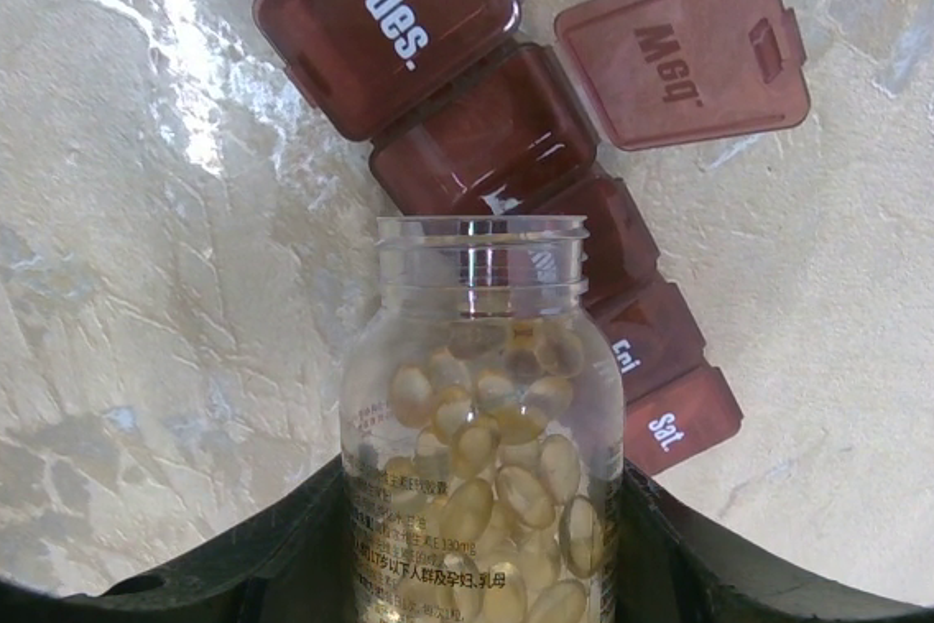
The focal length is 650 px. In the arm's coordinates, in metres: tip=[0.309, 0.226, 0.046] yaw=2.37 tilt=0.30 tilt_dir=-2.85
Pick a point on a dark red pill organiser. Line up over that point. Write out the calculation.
Dark red pill organiser: at (484, 124)
Going straight down, the gripper lands at: (485, 462)
Gap right in the image ≈ 0.002 m
Gap up in the image ≈ 0.071 m
Image right, in the arm's axes = (cos(yaw), sin(yaw)) = (cos(2.37), sin(2.37)) = (-0.717, 0.697)
Image up, in the arm's axes = (-sin(yaw), cos(yaw)) = (-0.697, -0.717)
Move = gap right × image right + gap up × image up = 0.002 × (-0.717, 0.697) + 0.071 × (-0.697, -0.717) = (-0.051, -0.050) m
New position = tip + move = (0.309, 0.226) + (-0.051, -0.050) = (0.258, 0.176) m
Length of the move = √((-0.051)² + (-0.050)²) = 0.071 m
Lined up to begin with (within 0.02 m)? 0.071 ≥ 0.02, so no
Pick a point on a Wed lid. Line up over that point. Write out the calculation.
Wed lid: at (693, 61)
Going straight down, the gripper lands at: (485, 462)
Gap right in the image ≈ 0.033 m
Gap up in the image ≈ 0.084 m
Image right, in the arm's axes = (cos(yaw), sin(yaw)) = (cos(2.37), sin(2.37)) = (-0.717, 0.697)
Image up, in the arm's axes = (-sin(yaw), cos(yaw)) = (-0.697, -0.717)
Move = gap right × image right + gap up × image up = 0.033 × (-0.717, 0.697) + 0.084 × (-0.697, -0.717) = (-0.082, -0.037) m
New position = tip + move = (0.309, 0.226) + (-0.082, -0.037) = (0.227, 0.189) m
Length of the move = √((-0.082)² + (-0.037)²) = 0.090 m
Lined up to begin with (within 0.02 m)? 0.090 ≥ 0.02, so no
